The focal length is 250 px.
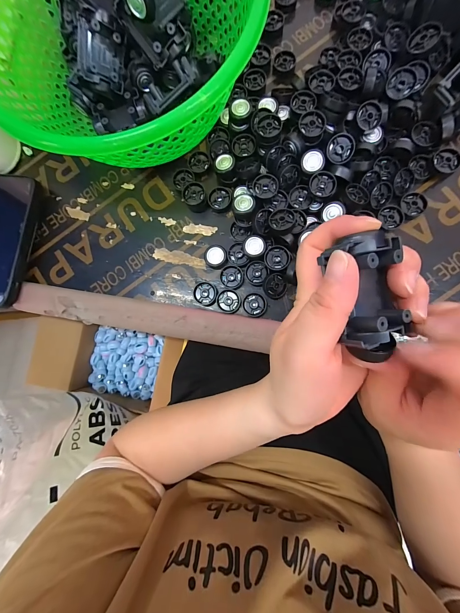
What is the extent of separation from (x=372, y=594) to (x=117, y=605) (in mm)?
169

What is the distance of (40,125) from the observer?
24.9 cm

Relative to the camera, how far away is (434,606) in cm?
18.3

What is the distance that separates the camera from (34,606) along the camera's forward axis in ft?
0.456

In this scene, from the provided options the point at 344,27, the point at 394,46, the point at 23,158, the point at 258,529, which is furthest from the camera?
the point at 23,158

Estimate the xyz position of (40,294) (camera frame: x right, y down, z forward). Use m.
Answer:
(-0.204, -0.013, 0.274)

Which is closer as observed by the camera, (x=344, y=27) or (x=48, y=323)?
(x=344, y=27)

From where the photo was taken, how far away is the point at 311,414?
0.442 feet

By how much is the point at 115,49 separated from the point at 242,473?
470 millimetres

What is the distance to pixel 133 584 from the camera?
159 mm

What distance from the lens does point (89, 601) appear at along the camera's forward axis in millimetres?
146

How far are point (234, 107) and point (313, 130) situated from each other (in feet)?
0.272

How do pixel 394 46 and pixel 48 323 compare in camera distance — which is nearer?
pixel 394 46

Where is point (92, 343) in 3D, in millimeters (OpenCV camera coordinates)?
(-487, 131, 901)

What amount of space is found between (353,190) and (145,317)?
0.785 ft

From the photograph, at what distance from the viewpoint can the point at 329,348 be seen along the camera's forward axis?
0.409ft

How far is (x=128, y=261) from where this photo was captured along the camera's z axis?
281 mm

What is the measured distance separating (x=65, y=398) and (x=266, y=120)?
2.143 ft

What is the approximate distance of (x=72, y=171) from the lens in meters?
0.298

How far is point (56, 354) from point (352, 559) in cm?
89.8

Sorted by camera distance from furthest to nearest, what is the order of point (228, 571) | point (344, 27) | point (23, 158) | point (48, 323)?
point (48, 323) > point (23, 158) > point (344, 27) > point (228, 571)

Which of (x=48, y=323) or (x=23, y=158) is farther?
(x=48, y=323)

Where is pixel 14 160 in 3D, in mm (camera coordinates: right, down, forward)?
(-256, -174, 301)
